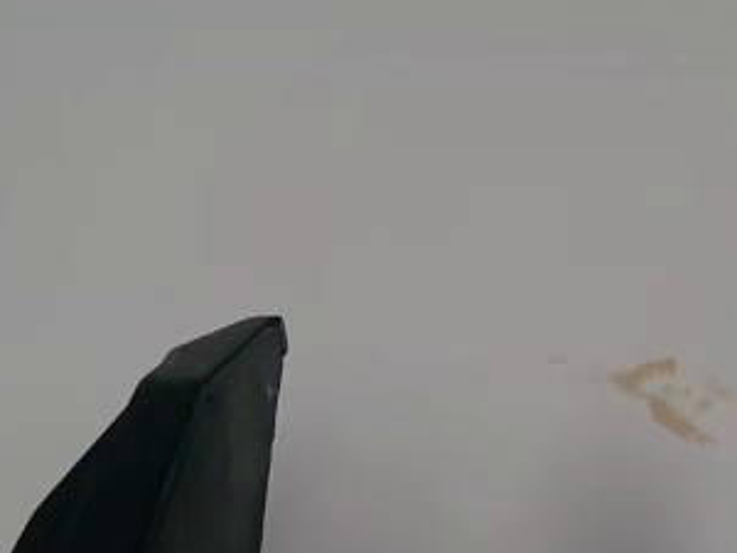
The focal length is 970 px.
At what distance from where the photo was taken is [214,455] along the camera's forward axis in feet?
0.356

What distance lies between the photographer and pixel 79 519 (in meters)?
0.092

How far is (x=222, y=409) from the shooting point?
0.367ft

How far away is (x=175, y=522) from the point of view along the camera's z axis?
9.6 centimetres
